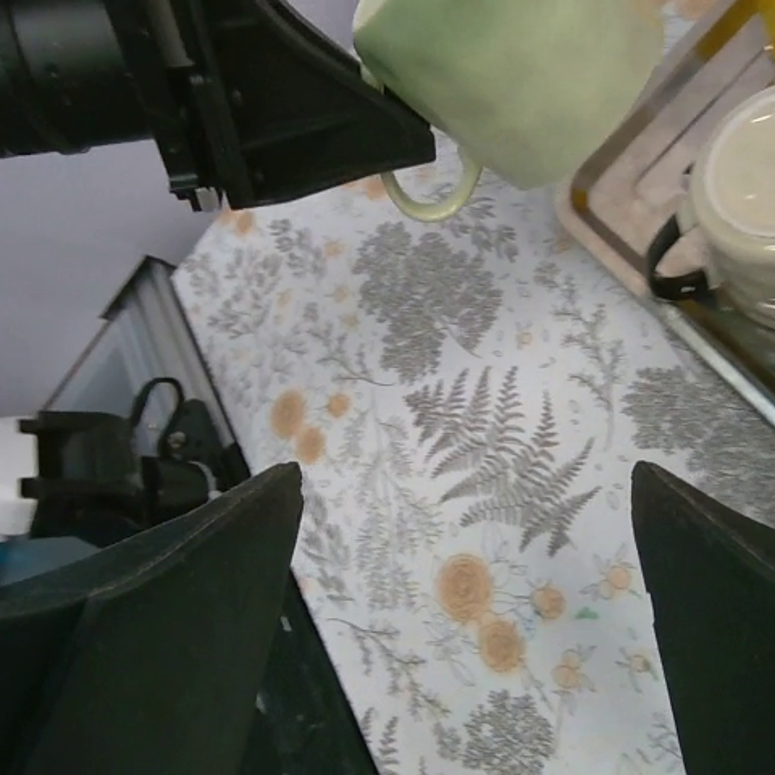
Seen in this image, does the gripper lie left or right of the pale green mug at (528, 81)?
Left

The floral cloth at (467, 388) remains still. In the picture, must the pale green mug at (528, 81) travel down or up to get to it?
Down

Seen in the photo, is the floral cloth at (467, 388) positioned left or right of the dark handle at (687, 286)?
Left

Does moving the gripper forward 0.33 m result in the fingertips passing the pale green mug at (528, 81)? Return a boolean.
True

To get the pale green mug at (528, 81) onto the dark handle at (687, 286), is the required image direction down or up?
Down

